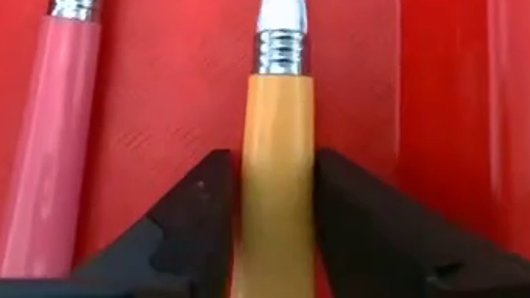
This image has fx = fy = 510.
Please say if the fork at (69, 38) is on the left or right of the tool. left
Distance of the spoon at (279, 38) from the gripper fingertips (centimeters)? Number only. 3.0
